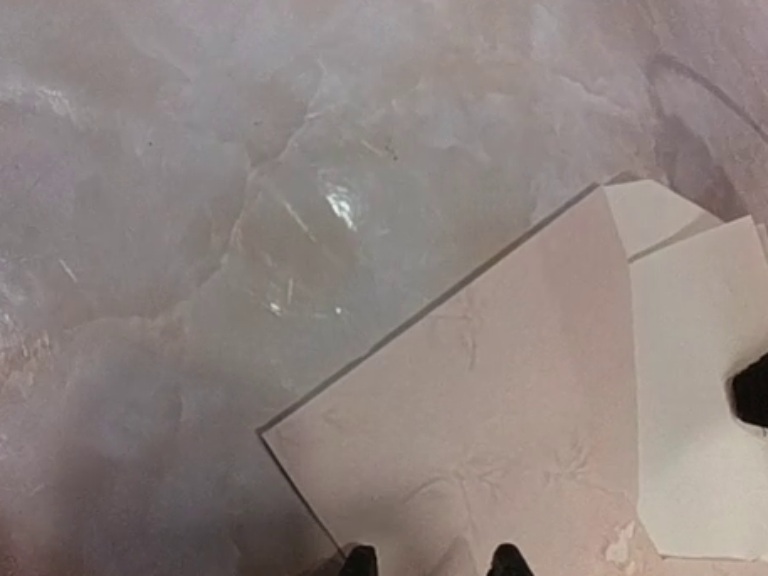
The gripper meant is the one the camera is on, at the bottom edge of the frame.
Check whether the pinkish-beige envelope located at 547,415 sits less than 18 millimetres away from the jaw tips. no
